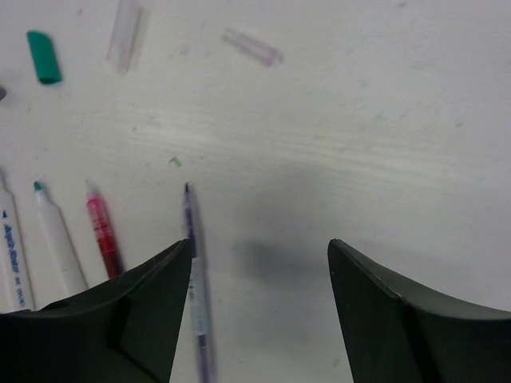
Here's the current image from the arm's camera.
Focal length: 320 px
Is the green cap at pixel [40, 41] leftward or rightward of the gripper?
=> In the photo, the green cap at pixel [40, 41] is found to the left of the gripper.
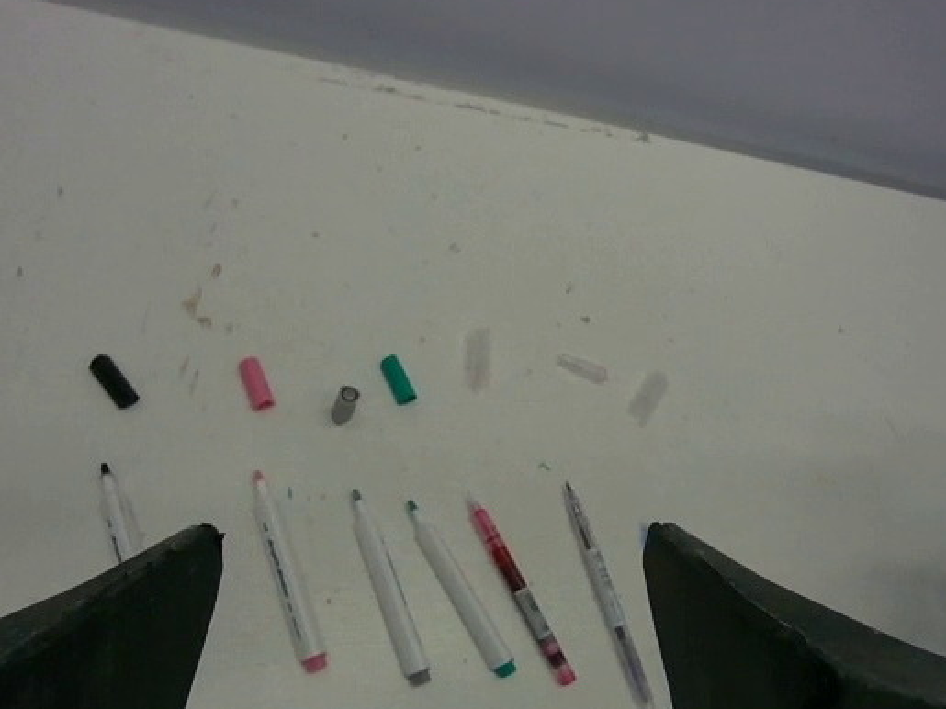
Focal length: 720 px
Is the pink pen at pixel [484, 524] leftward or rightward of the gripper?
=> In the photo, the pink pen at pixel [484, 524] is found to the right of the gripper.
